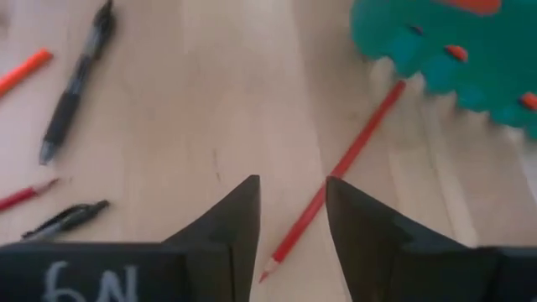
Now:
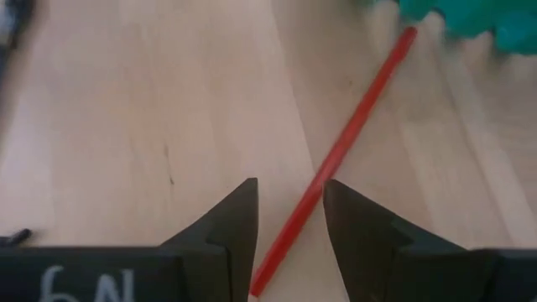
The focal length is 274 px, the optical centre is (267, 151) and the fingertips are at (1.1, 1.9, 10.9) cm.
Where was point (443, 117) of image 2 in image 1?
[419, 150]
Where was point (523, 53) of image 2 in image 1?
[476, 111]
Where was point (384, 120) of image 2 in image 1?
[378, 146]
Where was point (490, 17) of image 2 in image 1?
[454, 84]
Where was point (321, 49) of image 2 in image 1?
[335, 88]
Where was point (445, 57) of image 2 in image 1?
[423, 106]
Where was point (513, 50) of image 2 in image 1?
[469, 109]
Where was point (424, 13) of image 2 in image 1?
[412, 73]
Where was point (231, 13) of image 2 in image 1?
[268, 53]
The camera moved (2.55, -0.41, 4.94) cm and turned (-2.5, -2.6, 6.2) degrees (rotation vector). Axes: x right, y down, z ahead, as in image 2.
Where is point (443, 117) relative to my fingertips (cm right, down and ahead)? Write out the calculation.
Same point in image 1: (419, 150)
Lens distortion: small
With the camera's turn undone = (419, 150) rotated by (2.5, 2.6, -6.2) degrees = (434, 120)
Disparity in x = 434 - 443 = -9 px, too small to triangulate
Depth ≈ 13.9 cm
Right of the camera = (x - centre x) · depth / focal length = (443 - 267) · 13.9 / 274 = 8.9 cm
Down from the camera = (y - centre y) · depth / focal length = (117 - 151) · 13.9 / 274 = -1.7 cm
Offset = (right, down, depth) - fingertips = (8.9, -1.7, 13.9) - (1.1, 1.9, 10.9) = (7.8, -3.6, 3.0) cm
Between the fingers? no
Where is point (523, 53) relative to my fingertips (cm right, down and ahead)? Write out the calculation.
Same point in image 1: (476, 111)
Lens distortion: small
With the camera's turn undone = (476, 111) rotated by (2.5, 2.6, -6.2) degrees = (492, 73)
Disparity in x = 492 - 523 = -31 px
Pixels from centre = 492 - 267 = 225 px
Depth = (focal length · move right - pixels from centre · move ahead) / disparity = (274 · 2.55 - 225 · 4.94) / (-31) = (698.7 - 1111.5) / (-31) = -412.8 / (-31) = 13.3 cm
Right of the camera ≈ 12.6 cm
Down from the camera ≈ -4.8 cm
Offset = (right, down, depth) - fingertips = (12.6, -4.8, 13.3) - (1.1, 1.9, 10.9) = (11.5, -6.7, 2.4) cm
Between the fingers? no
